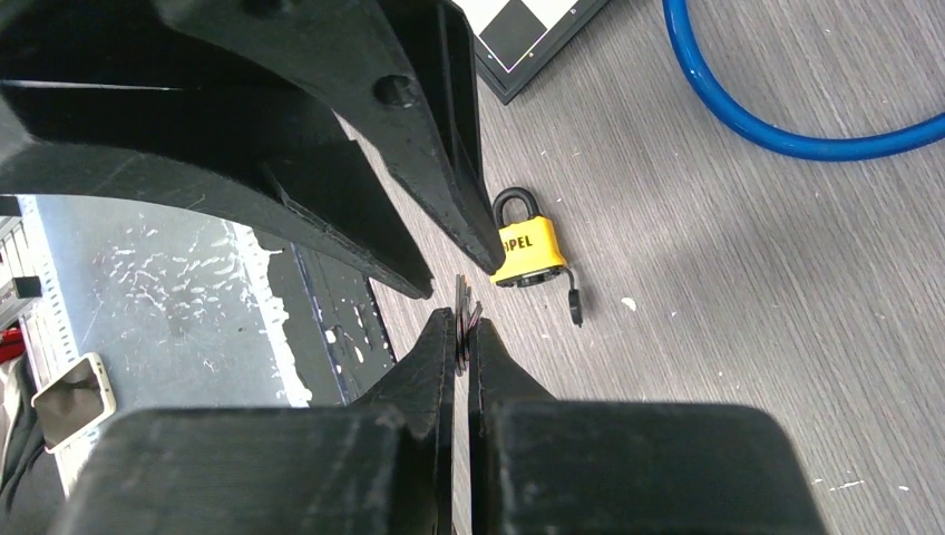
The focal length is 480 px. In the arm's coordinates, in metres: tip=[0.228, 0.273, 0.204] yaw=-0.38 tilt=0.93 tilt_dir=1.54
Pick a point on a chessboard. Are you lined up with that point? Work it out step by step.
Chessboard: at (523, 28)
Where the gripper would land, going straight down: (591, 287)
Offset right in the image: about -0.040 m
Offset up in the image: about 0.168 m
Image right, in the arm's axes = (cos(yaw), sin(yaw)) = (cos(-0.38), sin(-0.38)) = (0.929, -0.371)
Image up, in the arm's axes = (-sin(yaw), cos(yaw)) = (0.371, 0.929)
Move = offset right * image right + offset up * image up = -0.040 * (0.929, -0.371) + 0.168 * (0.371, 0.929) = (0.025, 0.171) m
New position = tip + move = (0.228, 0.273) + (0.025, 0.171) = (0.253, 0.444) m
Distance to move = sqrt(0.025^2 + 0.171^2) = 0.173 m
Lined up (within 0.02 m)? 0.173 >= 0.02, so no
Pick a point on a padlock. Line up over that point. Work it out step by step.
Padlock: at (536, 262)
Where the gripper would land, going straight down: (591, 287)
Offset right in the image: about -0.030 m
Offset up in the image: about 0.016 m
Image right, in the arm's axes = (cos(yaw), sin(yaw)) = (cos(-0.38), sin(-0.38)) = (0.929, -0.371)
Image up, in the arm's axes = (-sin(yaw), cos(yaw)) = (0.371, 0.929)
Move = offset right * image right + offset up * image up = -0.030 * (0.929, -0.371) + 0.016 * (0.371, 0.929) = (-0.022, 0.026) m
New position = tip + move = (0.228, 0.273) + (-0.022, 0.026) = (0.206, 0.299) m
Distance to move = sqrt((-0.022)^2 + 0.026^2) = 0.034 m
Lined up before moving (within 0.02 m)? 0.034 >= 0.02, so no
